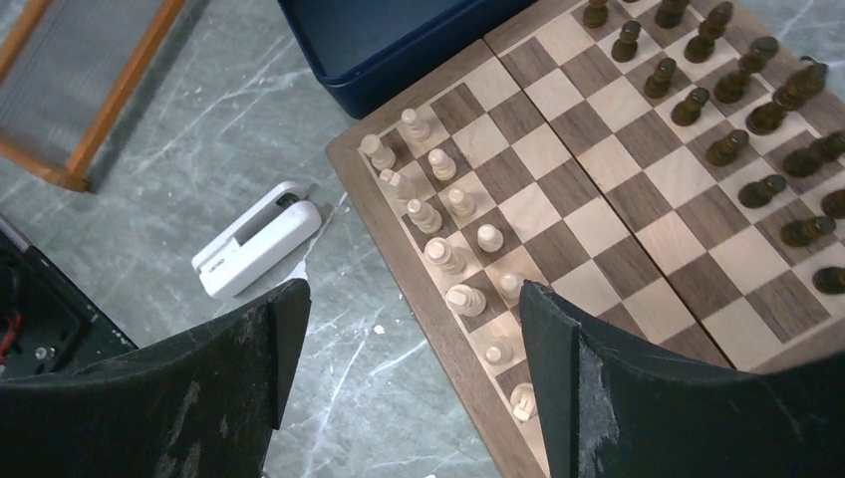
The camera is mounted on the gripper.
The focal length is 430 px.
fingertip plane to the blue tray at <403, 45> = 20.9 centimeters
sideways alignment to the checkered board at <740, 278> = right 18.4 centimeters
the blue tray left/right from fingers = left 1.4 centimeters
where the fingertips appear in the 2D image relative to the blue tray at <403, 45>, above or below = below
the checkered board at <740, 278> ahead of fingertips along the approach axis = 5.9 centimeters
